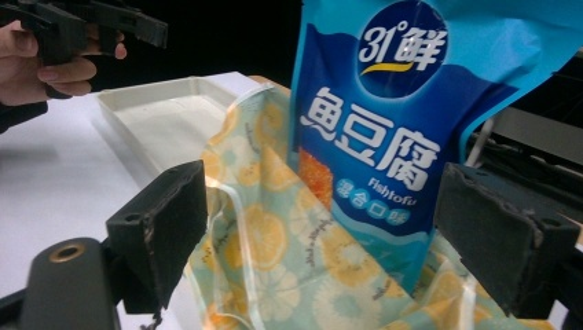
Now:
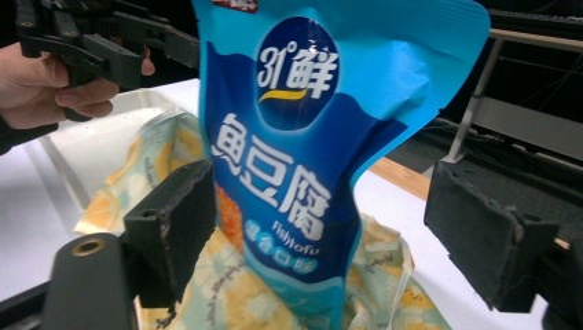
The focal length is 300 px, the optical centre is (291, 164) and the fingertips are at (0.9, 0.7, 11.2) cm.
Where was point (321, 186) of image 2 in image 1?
[429, 142]
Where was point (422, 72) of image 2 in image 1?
[535, 43]
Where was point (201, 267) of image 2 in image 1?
[296, 219]
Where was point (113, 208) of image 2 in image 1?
[220, 164]
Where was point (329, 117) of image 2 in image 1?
[436, 85]
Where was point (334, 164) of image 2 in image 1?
[444, 122]
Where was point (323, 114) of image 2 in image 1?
[430, 82]
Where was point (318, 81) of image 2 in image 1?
[424, 55]
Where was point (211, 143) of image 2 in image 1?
[300, 114]
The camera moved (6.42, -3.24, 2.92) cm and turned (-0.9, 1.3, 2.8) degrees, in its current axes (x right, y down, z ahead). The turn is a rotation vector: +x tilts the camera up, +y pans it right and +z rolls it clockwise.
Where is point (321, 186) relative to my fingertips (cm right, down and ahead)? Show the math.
In image 1: (429, 142)
Lens distortion: small
With the camera's turn undone = (429, 142) rotated by (0.9, -1.3, -2.8) degrees = (420, 131)
Parallax in x = 420 - 321 = 99 px
Pixels from centre = 420 - 291 = 129 px
Depth = (focal length * move right - pixels from centre * move ahead) / parallax = (300 * 6.42 - 129 * 2.92) / 99 = (1926 - 376.68) / 99 = 1549.32 / 99 = 15.6 cm
Right of the camera = (x - centre x) * depth / focal length = (321 - 291) * 15.6 / 300 = 1.6 cm
Down from the camera = (y - centre y) * depth / focal length = (186 - 164) * 15.6 / 300 = 1.1 cm
Offset = (right, down, depth) - fingertips = (1.6, 1.1, 15.6) - (0.9, 0.7, 11.2) = (0.7, 0.4, 4.4) cm
Between the fingers? no
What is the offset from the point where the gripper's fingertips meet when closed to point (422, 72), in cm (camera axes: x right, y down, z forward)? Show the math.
In image 1: (535, 43)
Lens distortion: small
With the camera's turn undone = (535, 43) rotated by (0.9, -1.3, -2.8) degrees = (519, 28)
Parallax in x = 519 - 422 = 97 px
Pixels from centre = 519 - 291 = 228 px
Depth = (focal length * move right - pixels from centre * move ahead) / parallax = (300 * 6.42 - 228 * 2.92) / 97 = (1926 - 665.76) / 97 = 1260.24 / 97 = 13.0 cm
Right of the camera = (x - centre x) * depth / focal length = (422 - 291) * 13.0 / 300 = 5.7 cm
Down from the camera = (y - centre y) * depth / focal length = (72 - 164) * 13.0 / 300 = -4.0 cm
Offset = (right, down, depth) - fingertips = (5.7, -4.0, 13.0) - (0.9, 0.7, 11.2) = (4.8, -4.7, 1.8) cm
Between the fingers? no
